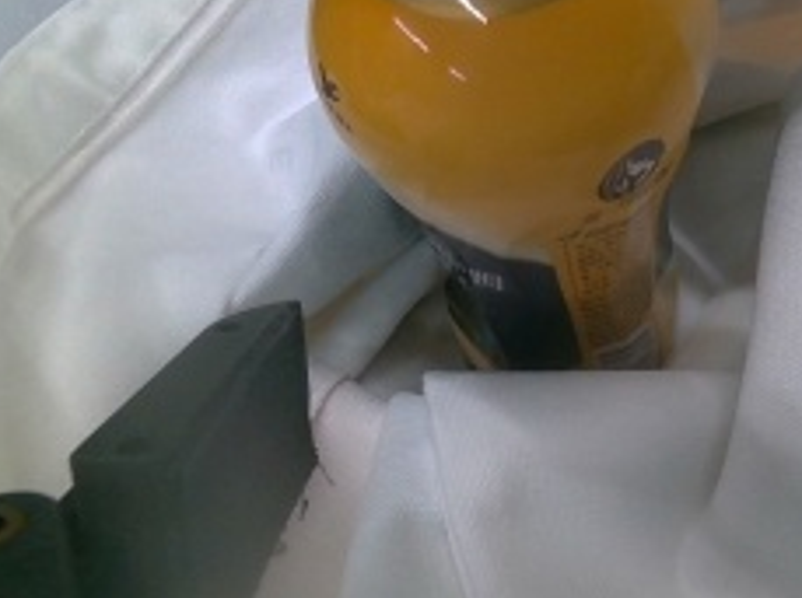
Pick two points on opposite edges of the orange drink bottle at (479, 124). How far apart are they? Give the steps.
Actual span: about 4.9 cm
Opposite edges: (337, 124), (691, 124)
Span in pixels = 691 - 337 = 354 px
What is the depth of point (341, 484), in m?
0.15
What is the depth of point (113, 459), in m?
0.07
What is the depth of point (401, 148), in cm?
10.1
